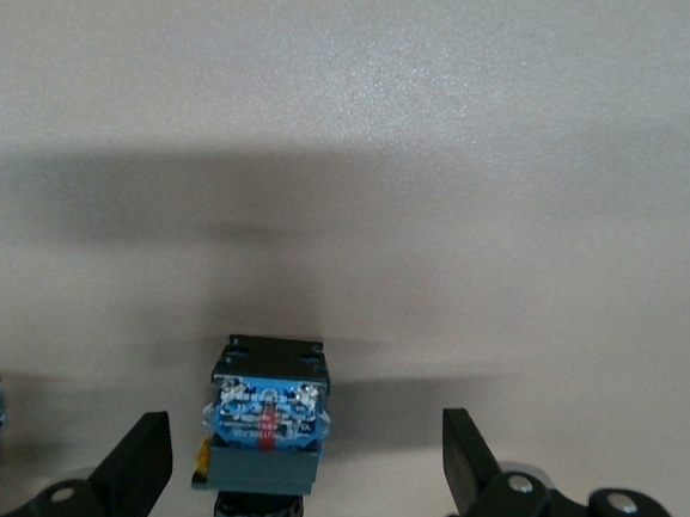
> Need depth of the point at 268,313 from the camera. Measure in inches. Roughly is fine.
6
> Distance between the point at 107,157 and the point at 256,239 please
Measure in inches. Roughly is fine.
2
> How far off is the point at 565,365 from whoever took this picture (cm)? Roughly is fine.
17
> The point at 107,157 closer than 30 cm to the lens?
yes
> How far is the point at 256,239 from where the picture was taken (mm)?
147
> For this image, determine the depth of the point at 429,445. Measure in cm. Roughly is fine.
17
